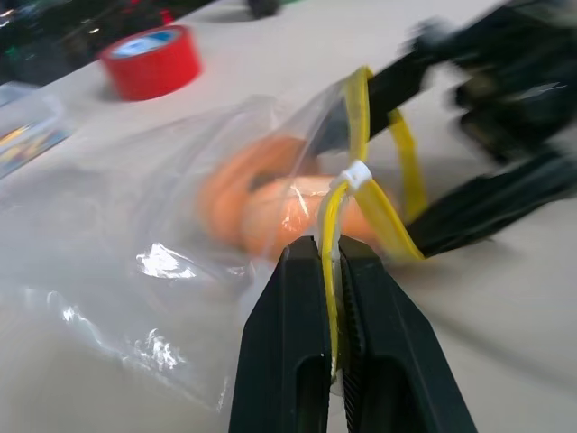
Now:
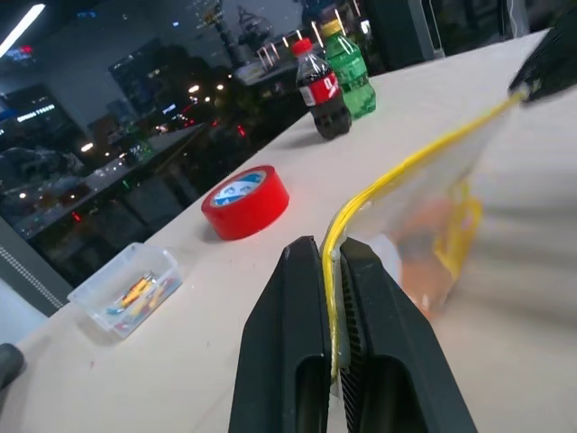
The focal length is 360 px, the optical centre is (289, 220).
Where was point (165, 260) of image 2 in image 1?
[47, 107]
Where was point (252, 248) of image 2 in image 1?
[155, 110]
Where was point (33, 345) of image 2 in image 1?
out of view
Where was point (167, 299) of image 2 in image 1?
[50, 149]
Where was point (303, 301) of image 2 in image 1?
on the gripper
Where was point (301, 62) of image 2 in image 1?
out of view
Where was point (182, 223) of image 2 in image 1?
[76, 81]
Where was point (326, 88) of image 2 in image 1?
out of view
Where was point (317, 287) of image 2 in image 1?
on the gripper
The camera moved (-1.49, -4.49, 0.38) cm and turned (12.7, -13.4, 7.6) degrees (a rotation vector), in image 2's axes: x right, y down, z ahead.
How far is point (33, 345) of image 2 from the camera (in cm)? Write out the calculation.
In image 1: out of view, so can't triangulate
Depth by eye ~ 42.0 cm
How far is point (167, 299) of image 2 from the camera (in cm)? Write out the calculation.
In image 1: (50, 149)
Lens distortion: small
With the camera's turn undone = (50, 149) rotated by (-12.7, 13.4, -7.6) degrees = (157, 256)
Shift in y = 256 - 299 = -43 px
Pixels from centre = 256 - 220 = 36 px
Depth = (focal length * move down - pixels from centre * move ahead) / shift = (360 * (-4.49) - 36 * 0.38) / (-43) = (-1616.4 - 13.68) / (-43) = -1630.08 / (-43) = 37.9 cm
